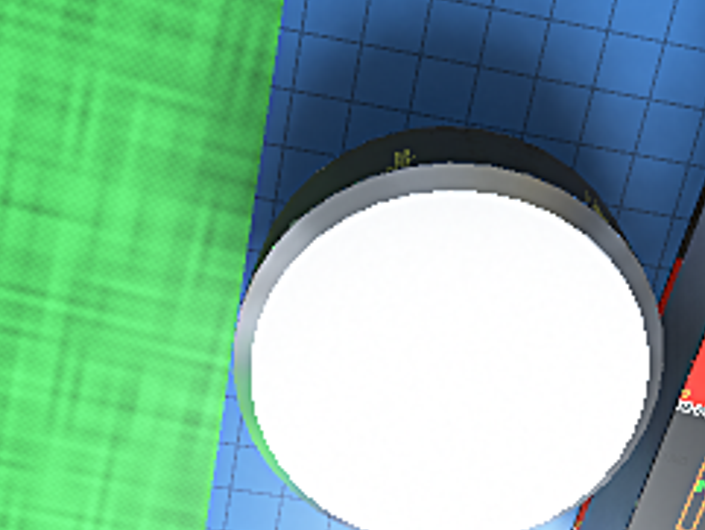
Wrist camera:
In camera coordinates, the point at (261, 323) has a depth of 7.5 inches.
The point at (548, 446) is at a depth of 7.9 inches.
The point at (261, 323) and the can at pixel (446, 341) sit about 1.4 inches from each other.
